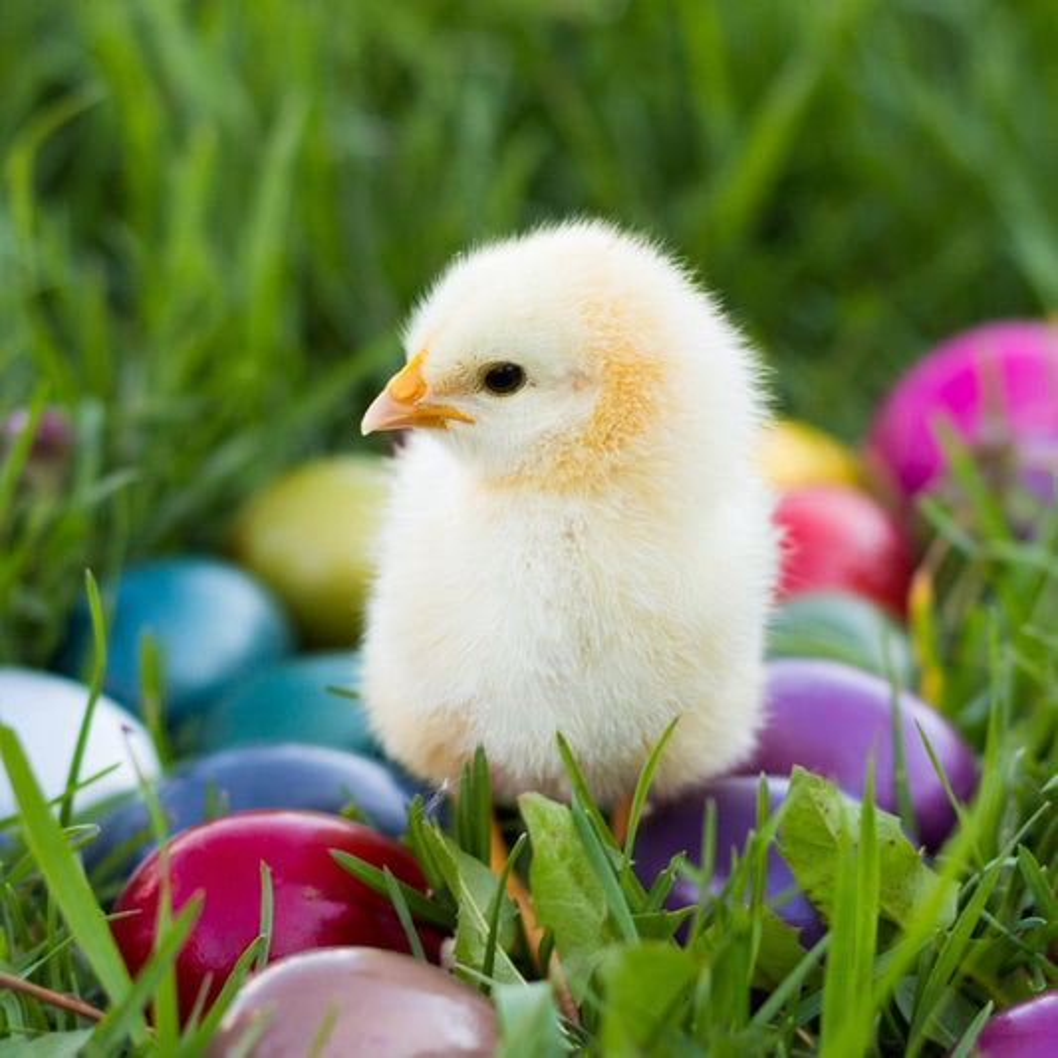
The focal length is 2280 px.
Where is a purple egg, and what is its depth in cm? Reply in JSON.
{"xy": [356, 1009], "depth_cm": 32.4}
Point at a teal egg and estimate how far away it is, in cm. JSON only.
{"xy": [181, 632], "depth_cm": 48.0}
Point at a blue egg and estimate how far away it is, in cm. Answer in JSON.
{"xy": [255, 791], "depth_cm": 40.9}
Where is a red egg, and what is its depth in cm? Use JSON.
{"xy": [239, 890], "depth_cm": 36.5}
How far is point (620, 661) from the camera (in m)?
0.360
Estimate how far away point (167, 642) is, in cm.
47.6
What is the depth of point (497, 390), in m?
0.363
